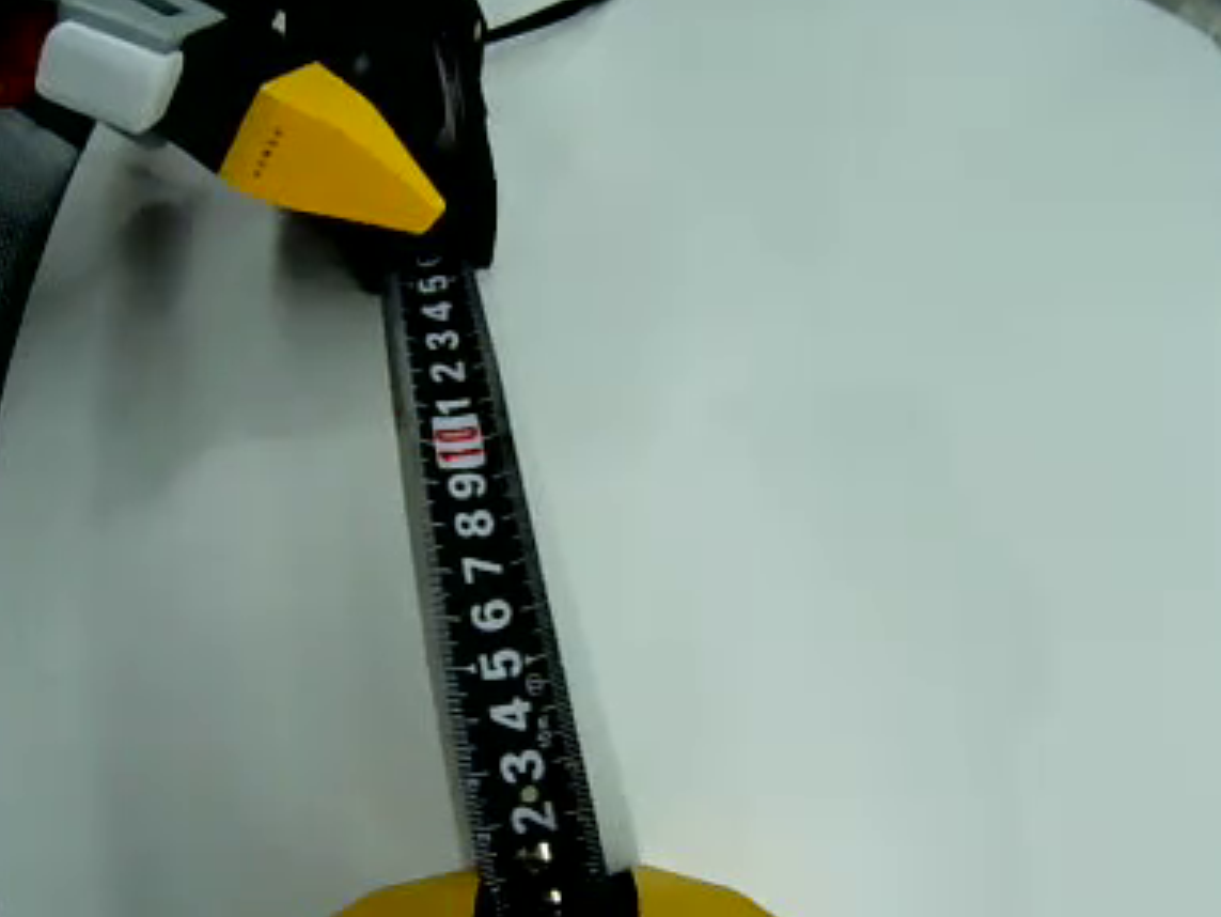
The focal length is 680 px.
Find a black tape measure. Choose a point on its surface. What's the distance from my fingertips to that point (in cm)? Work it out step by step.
Where the fingertips would meet: pixel (575, 845), depth ≈ 12.5 cm
Black tape measure: pixel (501, 694), depth ≈ 11.8 cm
Ahead = object depth - fingertip depth = 11.8 - 12.5 = -0.7 cm
Right of the fingertips ≈ -1.3 cm
Down from the fingertips ≈ -3.4 cm
Total distance = √(ahead² + right² + down²) = √((-0.7)² + (-1.3)² + (-3.4)²) = 3.7 cm
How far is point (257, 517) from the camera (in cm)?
15.7
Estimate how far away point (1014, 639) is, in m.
0.140
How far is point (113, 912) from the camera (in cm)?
12.3
